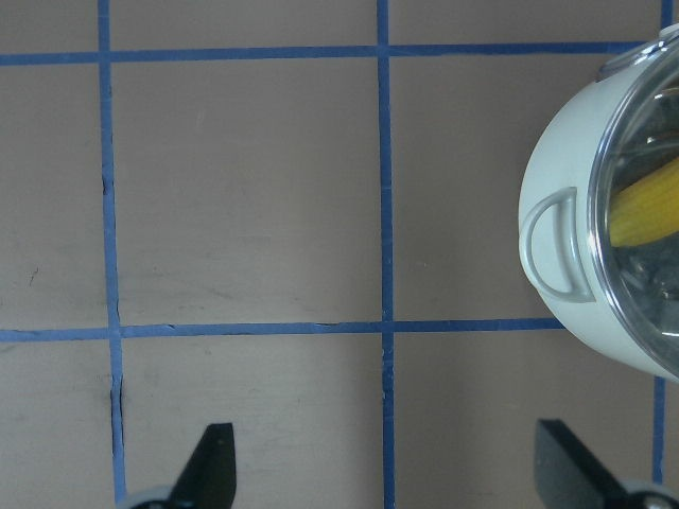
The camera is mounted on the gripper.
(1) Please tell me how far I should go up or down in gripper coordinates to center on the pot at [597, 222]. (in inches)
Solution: up by 2.5 in
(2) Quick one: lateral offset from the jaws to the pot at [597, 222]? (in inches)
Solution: right by 5.4 in
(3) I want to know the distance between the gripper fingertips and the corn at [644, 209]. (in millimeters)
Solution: 283 mm
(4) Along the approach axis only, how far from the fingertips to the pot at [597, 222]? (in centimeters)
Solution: 13.6 cm
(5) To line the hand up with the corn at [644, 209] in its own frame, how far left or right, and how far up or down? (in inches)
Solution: right by 7.8 in, up by 2.8 in
